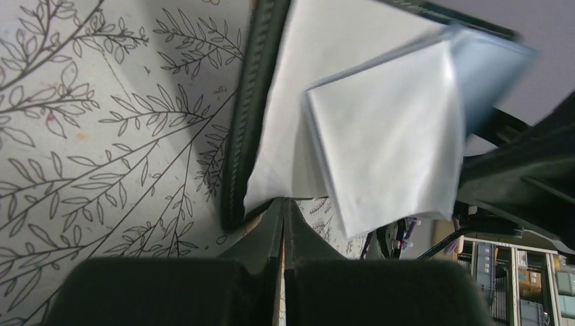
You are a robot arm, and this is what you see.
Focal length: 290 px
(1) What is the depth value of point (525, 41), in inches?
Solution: That's 18.2 in.
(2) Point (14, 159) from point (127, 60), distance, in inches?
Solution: About 1.6 in.
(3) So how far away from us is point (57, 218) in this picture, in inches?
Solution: Its depth is about 3.0 in.
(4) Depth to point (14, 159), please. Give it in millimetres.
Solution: 69 mm, roughly.
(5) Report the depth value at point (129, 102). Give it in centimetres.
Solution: Estimated at 9.1 cm.
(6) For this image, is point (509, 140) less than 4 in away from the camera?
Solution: No
